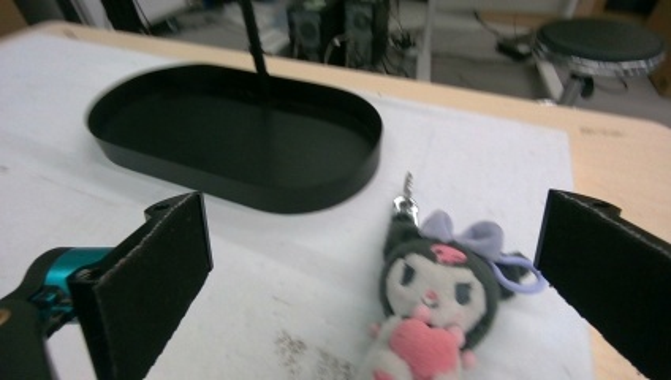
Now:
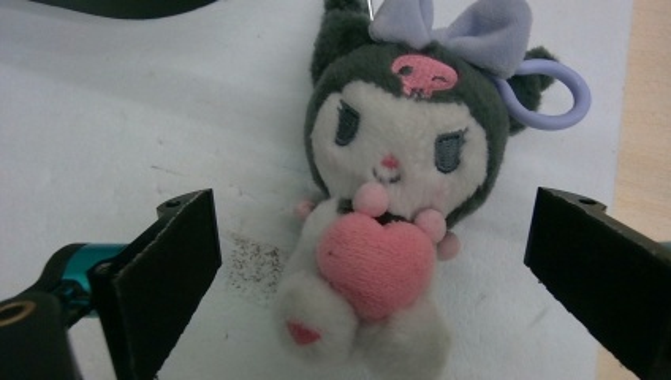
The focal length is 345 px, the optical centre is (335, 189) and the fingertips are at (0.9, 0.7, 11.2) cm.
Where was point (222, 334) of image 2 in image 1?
out of view
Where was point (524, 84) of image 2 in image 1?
[508, 270]
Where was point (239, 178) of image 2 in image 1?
[328, 312]
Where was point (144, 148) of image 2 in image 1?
[270, 285]
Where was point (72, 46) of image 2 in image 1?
[239, 224]
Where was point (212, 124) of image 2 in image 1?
[315, 277]
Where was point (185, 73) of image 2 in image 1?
[302, 246]
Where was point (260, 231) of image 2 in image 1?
[338, 350]
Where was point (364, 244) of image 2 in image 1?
[419, 331]
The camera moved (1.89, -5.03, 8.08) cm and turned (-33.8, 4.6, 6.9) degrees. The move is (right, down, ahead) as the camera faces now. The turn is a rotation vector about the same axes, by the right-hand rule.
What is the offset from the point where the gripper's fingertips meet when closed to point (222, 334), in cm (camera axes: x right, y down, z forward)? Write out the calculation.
Match in image 1: out of view, so can't triangulate
Depth by eye ≈ 13.1 cm
Right of the camera = (x − centre x) × depth ÷ focal length = (222 − 335) × 13.1 ÷ 345 = -4.3 cm
Down from the camera = (y − centre y) × depth ÷ focal length = (334 − 189) × 13.1 ÷ 345 = 5.5 cm
From the fingertips = (right, down, depth) − fingertips = (-4.3, 5.5, 13.1) − (0.9, 0.7, 11.2) = (-5.2, 4.8, 1.9) cm
Would the fingertips close on that exact spot? no
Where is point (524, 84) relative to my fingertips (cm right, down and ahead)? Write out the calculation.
Match in image 1: (508, 270)
Lens distortion: small
With the camera's turn undone = (508, 270) rotated by (33.8, -4.6, -6.9) degrees = (479, 40)
Disparity in x = 479 − 524 = -45 px
Pixels from centre = 479 − 335 = 144 px
Depth = (focal length × move right − pixels from centre × move ahead) ÷ disparity = (345 × 1.89 − 144 × 8.08) ÷ (-45) = (652.05 − 1163.52) ÷ (-45) = -511.47 ÷ (-45) = 11.4 cm
Right of the camera = (x − centre x) × depth ÷ focal length = (524 − 335) × 11.4 ÷ 345 = 6.2 cm
Down from the camera = (y − centre y) × depth ÷ focal length = (84 − 189) × 11.4 ÷ 345 = -3.5 cm
From the fingertips = (right, down, depth) − fingertips = (6.2, -3.5, 11.4) − (0.9, 0.7, 11.2) = (5.3, -4.2, 0.2) cm
Would the fingertips close on that exact spot? no
